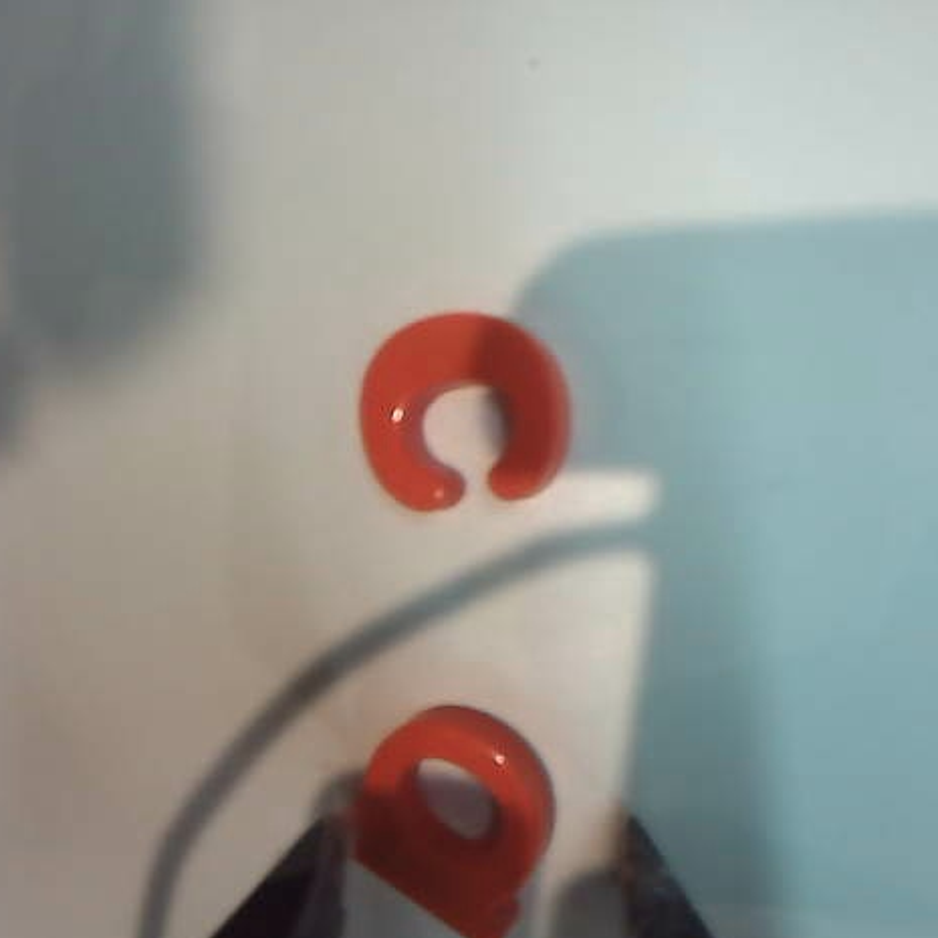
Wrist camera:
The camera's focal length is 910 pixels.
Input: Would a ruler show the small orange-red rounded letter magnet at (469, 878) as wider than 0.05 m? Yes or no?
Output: no
